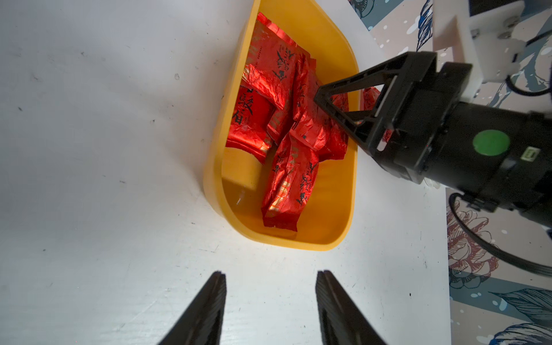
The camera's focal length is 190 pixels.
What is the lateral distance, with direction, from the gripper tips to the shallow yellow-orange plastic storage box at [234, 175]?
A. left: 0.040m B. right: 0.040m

A

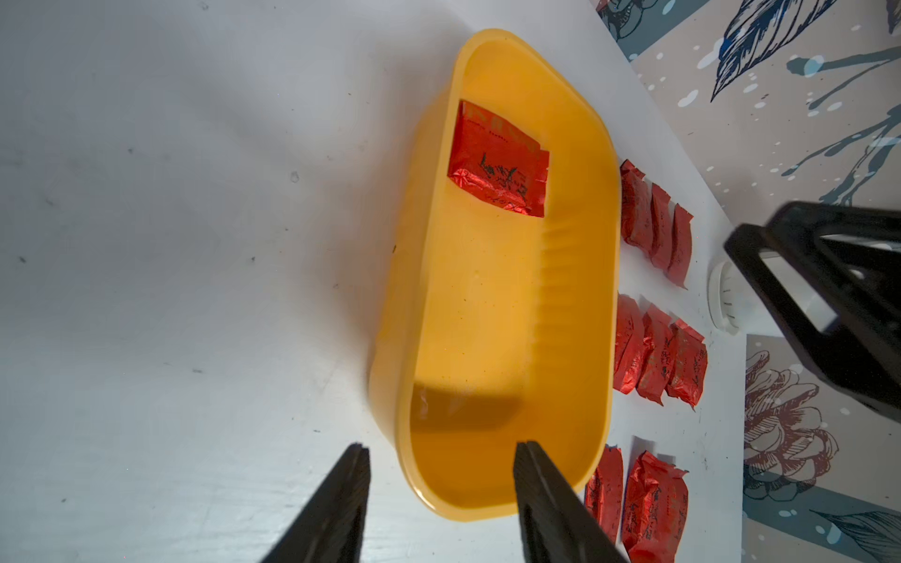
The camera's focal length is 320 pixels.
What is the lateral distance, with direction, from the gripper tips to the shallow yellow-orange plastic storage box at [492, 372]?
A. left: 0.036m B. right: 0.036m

B

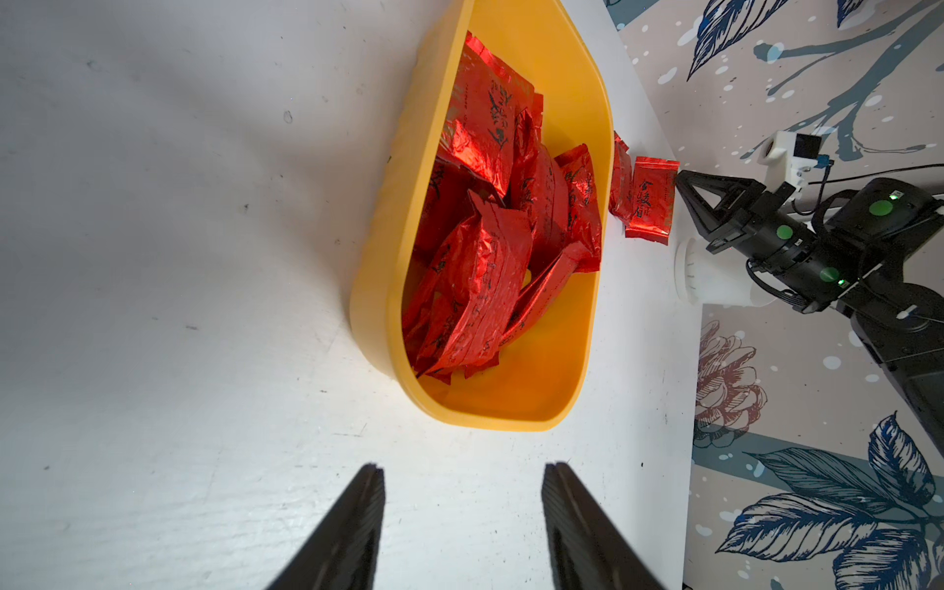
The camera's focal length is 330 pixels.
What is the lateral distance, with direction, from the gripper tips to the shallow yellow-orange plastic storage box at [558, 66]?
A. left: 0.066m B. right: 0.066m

B

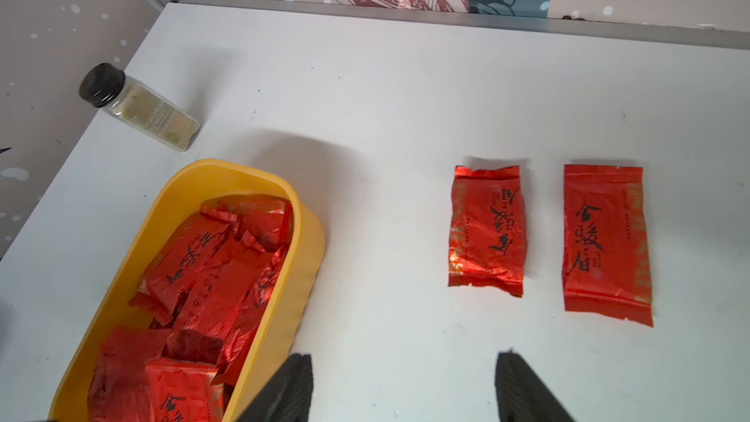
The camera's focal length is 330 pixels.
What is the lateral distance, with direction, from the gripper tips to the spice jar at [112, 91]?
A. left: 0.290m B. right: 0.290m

A

